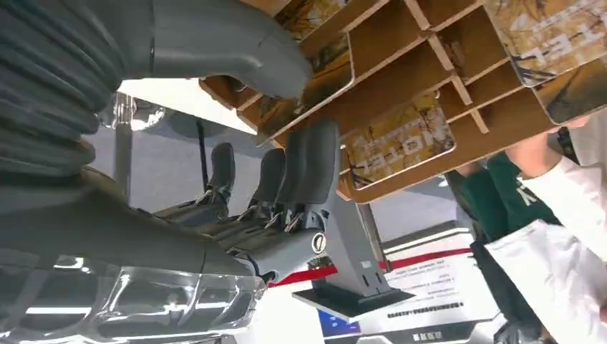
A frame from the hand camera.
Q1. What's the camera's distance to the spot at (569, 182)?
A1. About 62.2 centimeters.

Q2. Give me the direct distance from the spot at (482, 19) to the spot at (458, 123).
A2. About 6.0 centimeters.

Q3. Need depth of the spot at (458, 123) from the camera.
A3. About 19.1 centimeters.

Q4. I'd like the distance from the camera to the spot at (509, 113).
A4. About 17.5 centimeters.

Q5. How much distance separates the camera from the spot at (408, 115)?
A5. About 15.8 centimeters.

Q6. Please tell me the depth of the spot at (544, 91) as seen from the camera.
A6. About 14.6 centimeters.

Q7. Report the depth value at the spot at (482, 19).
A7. About 15.1 centimeters.

